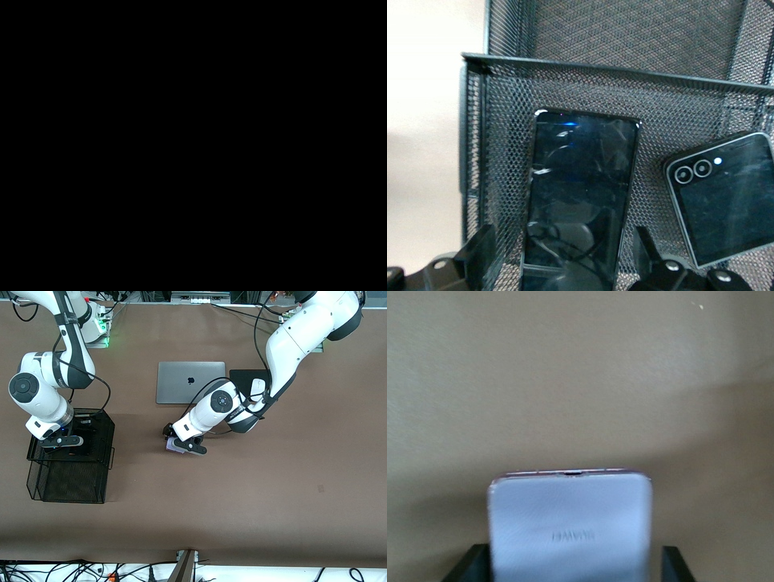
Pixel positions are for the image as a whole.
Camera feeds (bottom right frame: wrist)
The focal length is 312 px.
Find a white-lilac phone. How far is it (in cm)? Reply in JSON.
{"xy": [568, 538], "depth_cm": 13.9}
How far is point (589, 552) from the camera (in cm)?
14.0
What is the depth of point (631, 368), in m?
0.23
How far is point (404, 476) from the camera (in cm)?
16.7
